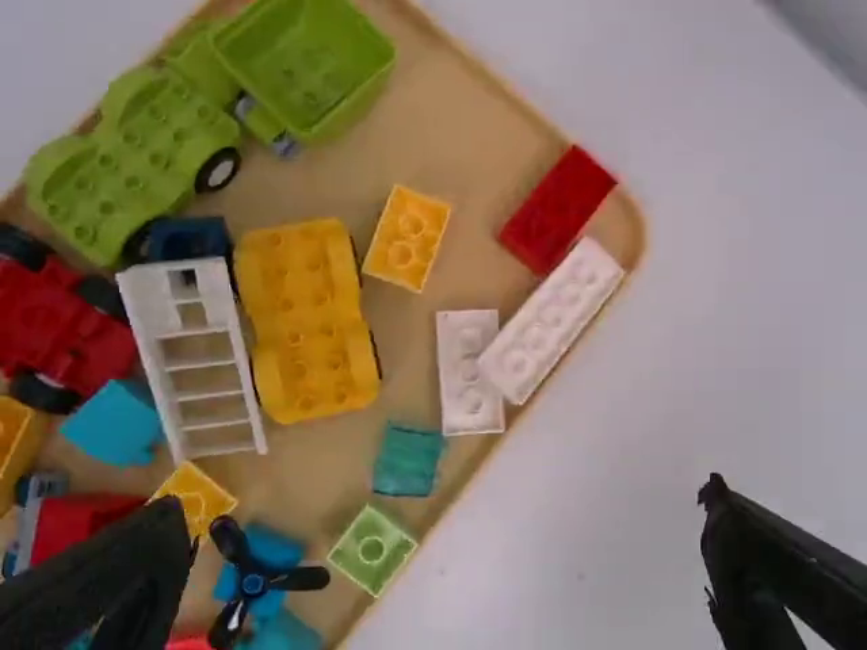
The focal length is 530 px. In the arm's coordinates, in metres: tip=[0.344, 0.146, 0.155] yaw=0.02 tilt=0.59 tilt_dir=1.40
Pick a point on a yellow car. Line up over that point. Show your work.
Yellow car: pixel (308, 317)
Going straight down, the gripper lands at: (403, 438)
Gap right in the image ≈ -0.047 m
Gap up in the image ≈ 0.060 m
Image right, in the arm's axes = (cos(yaw), sin(yaw)) = (cos(0.02), sin(0.02)) = (1.000, 0.020)
Image up, in the arm's axes = (-sin(yaw), cos(yaw)) = (-0.020, 1.000)
Move = gap right × image right + gap up × image up = -0.047 × (1.000, 0.020) + 0.060 × (-0.020, 1.000) = (-0.048, 0.059) m
Goal = tip + move = (0.344, 0.146) + (-0.048, 0.059) = (0.296, 0.205) m
Length of the move = √((-0.048)² + 0.059²) = 0.076 m
Lined up before the move (within 0.02 m)? 0.076 ≥ 0.02, so no
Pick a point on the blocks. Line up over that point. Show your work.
Blocks: pixel (549, 317)
Going straight down, the gripper lands at: (403, 438)
Gap right in the image ≈ 0.076 m
Gap up in the image ≈ 0.061 m
Image right, in the arm's axes = (cos(yaw), sin(yaw)) = (cos(0.02), sin(0.02)) = (1.000, 0.020)
Image up, in the arm's axes = (-sin(yaw), cos(yaw)) = (-0.020, 1.000)
Move = gap right × image right + gap up × image up = 0.076 × (1.000, 0.020) + 0.061 × (-0.020, 1.000) = (0.075, 0.063) m
Goal = tip + move = (0.344, 0.146) + (0.075, 0.063) = (0.419, 0.209) m
Length of the move = √(0.075² + 0.063²) = 0.098 m
Lined up before the move (within 0.02 m)? 0.098 ≥ 0.02, so no
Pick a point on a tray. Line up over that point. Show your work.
Tray: pixel (454, 130)
Going straight down, the gripper lands at: (403, 438)
Gap right in the image ≈ 0.028 m
Gap up in the image ≈ 0.169 m
Image right, in the arm's axes = (cos(yaw), sin(yaw)) = (cos(0.02), sin(0.02)) = (1.000, 0.020)
Image up, in the arm's axes = (-sin(yaw), cos(yaw)) = (-0.020, 1.000)
Move = gap right × image right + gap up × image up = 0.028 × (1.000, 0.020) + 0.169 × (-0.020, 1.000) = (0.025, 0.170) m
Goal = tip + move = (0.344, 0.146) + (0.025, 0.170) = (0.369, 0.316) m
Length of the move = √(0.025² + 0.170²) = 0.172 m
Lined up before the move (within 0.02 m)? 0.172 ≥ 0.02, so no
